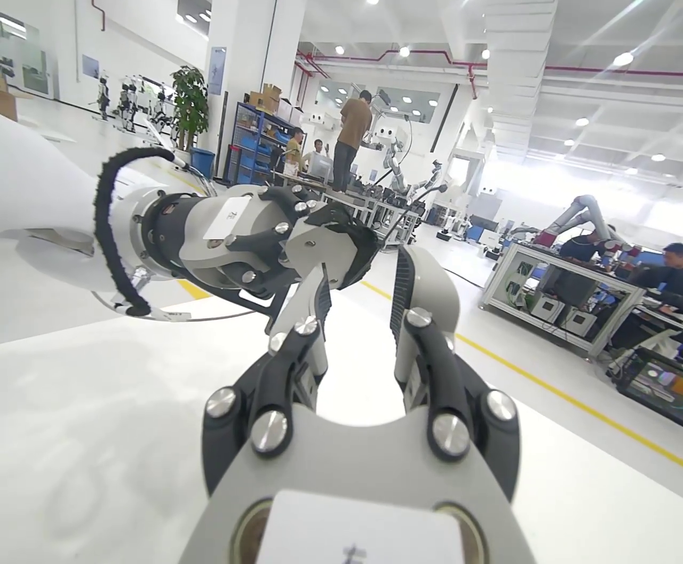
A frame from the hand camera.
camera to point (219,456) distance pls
Its depth is about 5.9 centimeters.
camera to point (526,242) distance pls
Its depth is about 308.1 centimeters.
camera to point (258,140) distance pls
Its depth is about 451.8 centimeters.
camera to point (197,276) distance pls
Its depth is about 15.9 centimeters.
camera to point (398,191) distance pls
Its depth is about 426.2 centimeters.
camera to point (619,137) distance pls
Its depth is about 487.1 centimeters.
